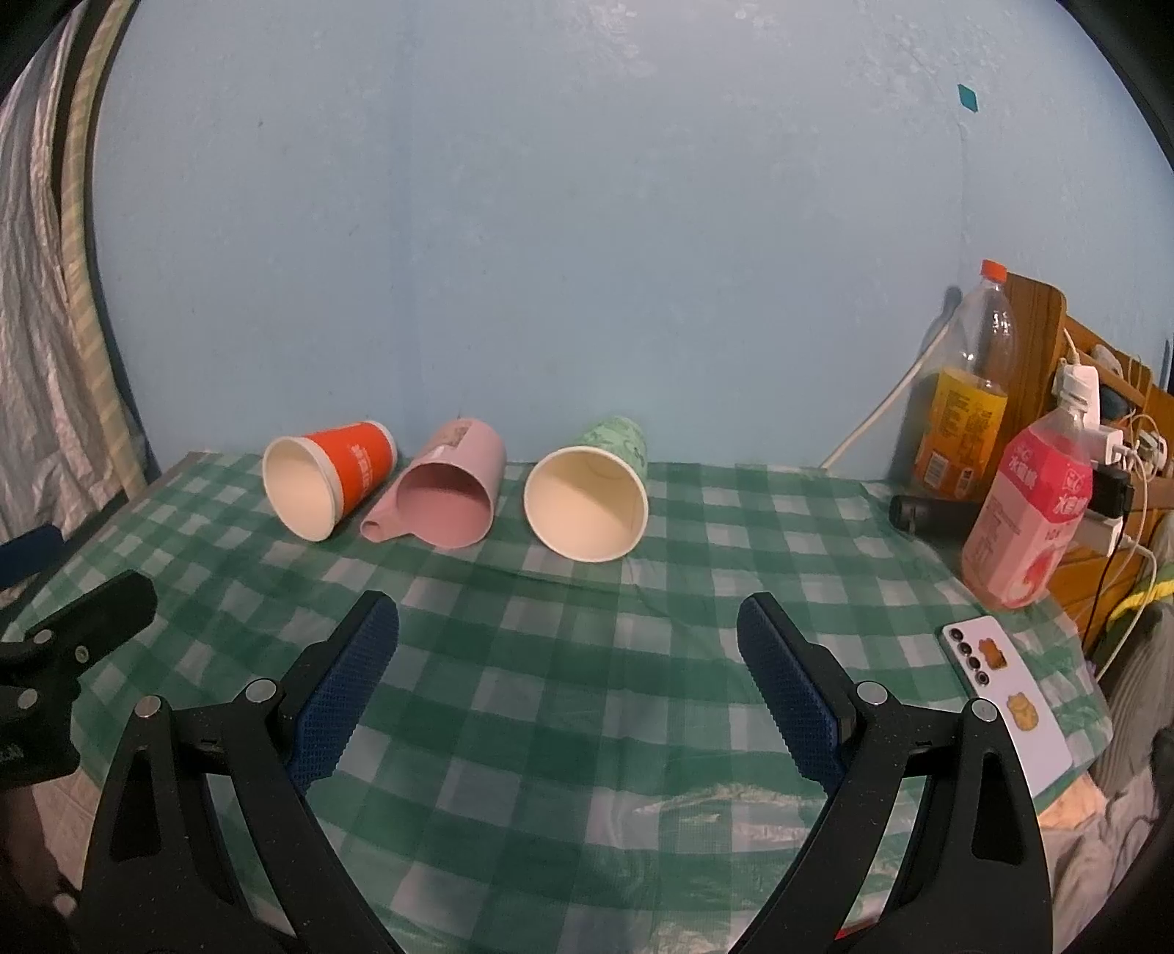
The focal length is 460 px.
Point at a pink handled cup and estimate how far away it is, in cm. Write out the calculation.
Position in the image: (445, 496)
Edge pixels: (409, 466), (488, 530)
Size in the image = sqrt((488 - 409)^2 + (530 - 466)^2) = 102 px
Physical size ≈ 7.6 cm
Depth = focal length * physical size / size in the image = 460 * 7.6 / 102 = 34.3 cm
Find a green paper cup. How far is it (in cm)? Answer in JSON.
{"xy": [591, 496], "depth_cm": 36.7}
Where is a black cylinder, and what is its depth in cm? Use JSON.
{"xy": [932, 514], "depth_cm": 32.6}
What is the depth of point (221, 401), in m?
0.437
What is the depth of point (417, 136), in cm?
30.0
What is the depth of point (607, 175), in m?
0.317
